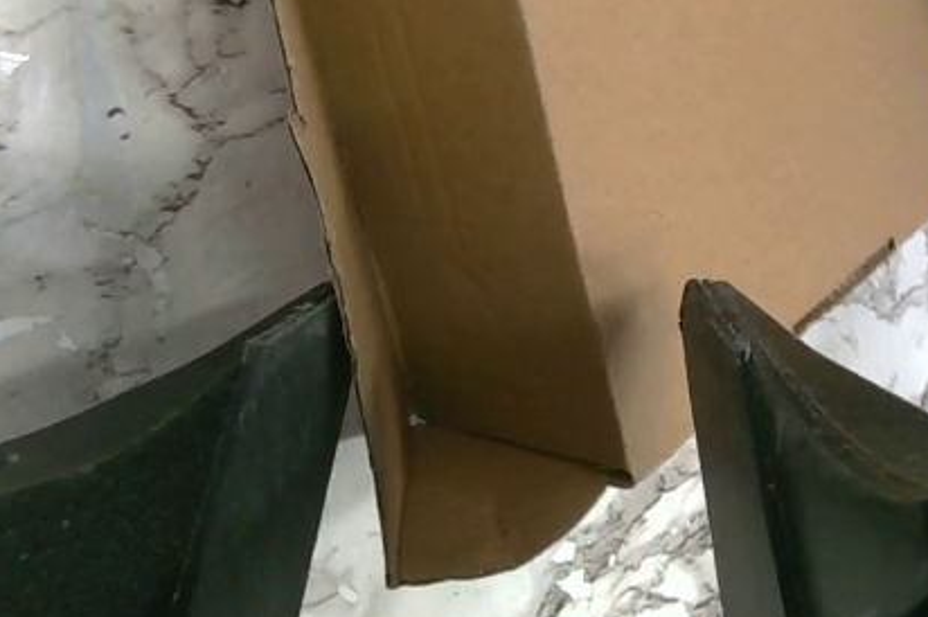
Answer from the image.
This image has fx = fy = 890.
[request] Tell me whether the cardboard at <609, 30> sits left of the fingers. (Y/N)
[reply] N
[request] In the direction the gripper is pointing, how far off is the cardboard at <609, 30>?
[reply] I'd say 4 cm.
